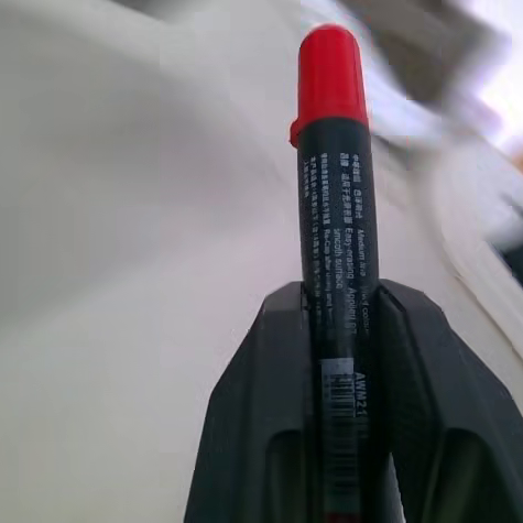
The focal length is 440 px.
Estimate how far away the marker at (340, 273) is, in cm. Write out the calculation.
Real span: about 1.5 cm
Endpoints: (303, 276), (377, 272)
Span in pixels = sqrt((377 - 303)^2 + (276 - 272)^2) = 74 px
Depth = focal length * real span / span in pixels = 440 * 1.5 / 74 = 8.9 cm
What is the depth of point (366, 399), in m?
0.076
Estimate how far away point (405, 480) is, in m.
0.065
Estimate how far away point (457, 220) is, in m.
0.354
